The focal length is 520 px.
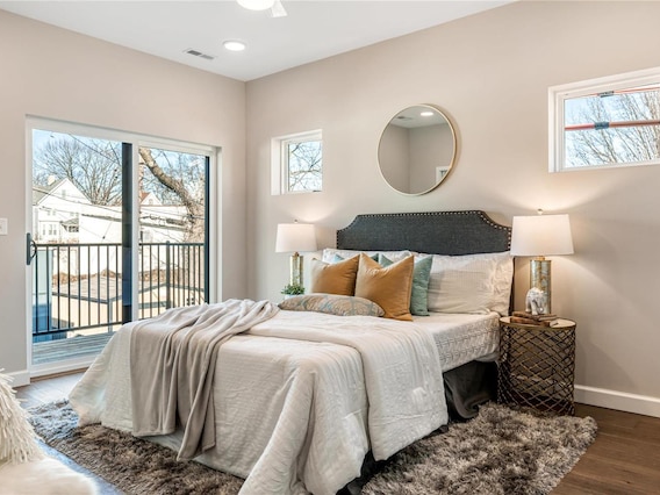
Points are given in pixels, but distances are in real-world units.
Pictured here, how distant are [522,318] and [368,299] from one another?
37.2 inches

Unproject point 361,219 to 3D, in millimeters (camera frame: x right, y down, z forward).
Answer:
(275, -244, 4438)

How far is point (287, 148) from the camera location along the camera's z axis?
531 centimetres

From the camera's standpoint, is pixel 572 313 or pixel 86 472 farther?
pixel 572 313

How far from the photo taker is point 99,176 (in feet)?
14.7

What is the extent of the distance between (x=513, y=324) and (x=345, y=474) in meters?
1.63

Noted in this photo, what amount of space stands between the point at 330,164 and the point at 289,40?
1117mm

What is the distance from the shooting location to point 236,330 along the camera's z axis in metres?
2.62

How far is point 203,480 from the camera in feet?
7.41

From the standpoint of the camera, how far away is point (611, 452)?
8.42 ft

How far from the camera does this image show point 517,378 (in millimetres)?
3211

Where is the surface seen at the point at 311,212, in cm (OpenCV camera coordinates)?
(-17, -34, 493)

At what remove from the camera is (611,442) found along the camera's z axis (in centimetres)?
270

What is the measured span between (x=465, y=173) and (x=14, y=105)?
3.38 meters

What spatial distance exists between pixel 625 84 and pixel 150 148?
3864 mm

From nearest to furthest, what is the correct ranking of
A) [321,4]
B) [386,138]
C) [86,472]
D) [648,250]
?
[86,472] < [648,250] < [321,4] < [386,138]

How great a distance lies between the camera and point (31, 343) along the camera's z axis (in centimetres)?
406

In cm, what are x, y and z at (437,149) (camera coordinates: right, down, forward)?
(84, -77, 403)

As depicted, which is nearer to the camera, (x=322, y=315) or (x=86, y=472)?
(x=86, y=472)

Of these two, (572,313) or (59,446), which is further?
(572,313)

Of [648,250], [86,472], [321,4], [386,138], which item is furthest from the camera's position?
[386,138]

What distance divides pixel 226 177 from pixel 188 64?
112 cm

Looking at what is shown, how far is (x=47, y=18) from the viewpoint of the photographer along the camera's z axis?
391 centimetres
